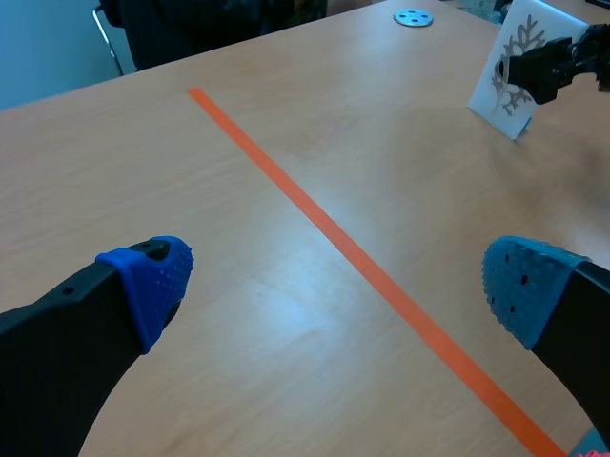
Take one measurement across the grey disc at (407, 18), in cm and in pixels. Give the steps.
Physical size ~ 7.8 cm
Edges: (394, 18), (433, 18)
Size in pixels = 433 - 394 = 39 px
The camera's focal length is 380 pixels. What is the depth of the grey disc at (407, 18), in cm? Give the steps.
Depth = focal length * physical size / size in pixels = 380 * 7.8 / 39 = 76.0 cm
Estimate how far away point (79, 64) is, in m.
0.987
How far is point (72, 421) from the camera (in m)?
0.074
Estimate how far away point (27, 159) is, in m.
0.444
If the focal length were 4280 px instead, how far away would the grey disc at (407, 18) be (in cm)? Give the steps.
Depth = focal length * physical size / size in pixels = 4280 * 7.8 / 39 = 856.0 cm
